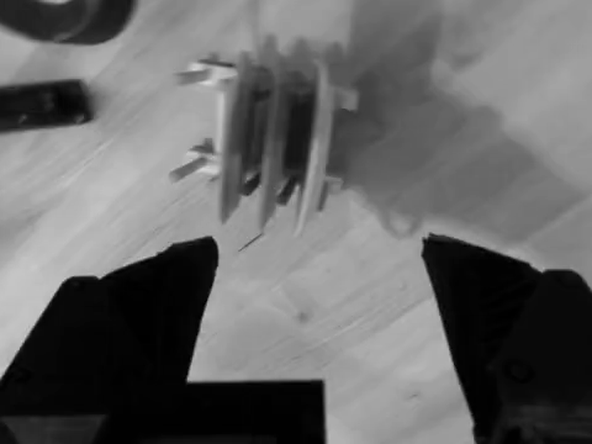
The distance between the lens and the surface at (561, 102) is 322 mm.
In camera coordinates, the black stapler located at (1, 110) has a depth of 348 mm.
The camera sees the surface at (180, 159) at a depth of 380 mm.
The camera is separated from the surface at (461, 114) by 335 mm.
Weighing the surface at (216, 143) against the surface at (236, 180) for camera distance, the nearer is the surface at (236, 180).
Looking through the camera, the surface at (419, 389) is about 420 mm away.
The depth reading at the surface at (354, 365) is 422 mm.
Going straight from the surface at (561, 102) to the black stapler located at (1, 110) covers 417 mm.
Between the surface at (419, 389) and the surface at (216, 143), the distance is 290 mm.
